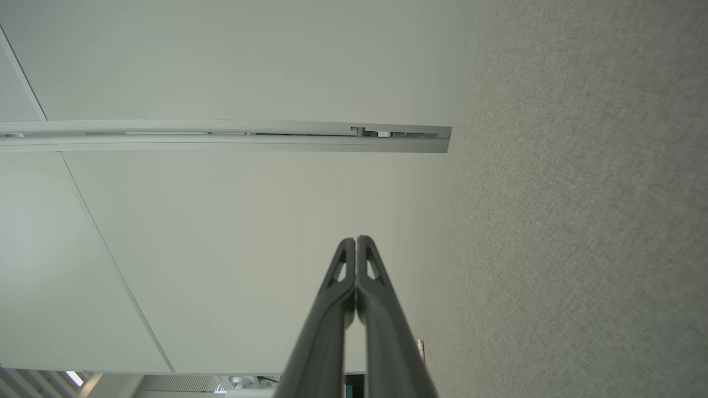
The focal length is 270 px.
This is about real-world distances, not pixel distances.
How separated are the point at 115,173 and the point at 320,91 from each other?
1.598ft

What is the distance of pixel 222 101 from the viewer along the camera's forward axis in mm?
523

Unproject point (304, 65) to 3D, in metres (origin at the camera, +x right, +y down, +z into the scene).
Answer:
(-0.085, -0.245, 0.498)

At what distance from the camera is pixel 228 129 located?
54.8cm

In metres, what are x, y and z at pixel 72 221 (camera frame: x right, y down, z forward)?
(-0.695, 0.056, 0.656)

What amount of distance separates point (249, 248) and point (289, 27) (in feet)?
1.574

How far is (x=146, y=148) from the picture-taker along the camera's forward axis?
562 mm

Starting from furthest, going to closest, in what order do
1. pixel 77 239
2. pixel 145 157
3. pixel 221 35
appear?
pixel 77 239 → pixel 145 157 → pixel 221 35

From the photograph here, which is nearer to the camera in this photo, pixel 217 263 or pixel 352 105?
pixel 352 105

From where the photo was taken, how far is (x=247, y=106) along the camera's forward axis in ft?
1.731

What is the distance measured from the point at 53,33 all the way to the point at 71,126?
17.8 cm

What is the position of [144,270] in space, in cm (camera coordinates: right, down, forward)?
(-56.0, 19.4, 72.7)

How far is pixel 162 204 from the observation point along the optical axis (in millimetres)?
623

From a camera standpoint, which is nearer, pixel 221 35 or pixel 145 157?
pixel 221 35

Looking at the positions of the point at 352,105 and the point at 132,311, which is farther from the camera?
the point at 132,311

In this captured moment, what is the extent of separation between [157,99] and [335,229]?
0.435m

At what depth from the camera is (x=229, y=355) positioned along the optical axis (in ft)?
2.959

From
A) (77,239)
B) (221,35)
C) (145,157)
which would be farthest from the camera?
(77,239)

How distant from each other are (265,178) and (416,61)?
14.86 inches

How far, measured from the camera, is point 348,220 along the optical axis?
1.959 feet

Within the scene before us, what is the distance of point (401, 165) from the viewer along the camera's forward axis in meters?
0.607

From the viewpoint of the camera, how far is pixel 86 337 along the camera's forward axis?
0.845m

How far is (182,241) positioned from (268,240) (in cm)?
22.4
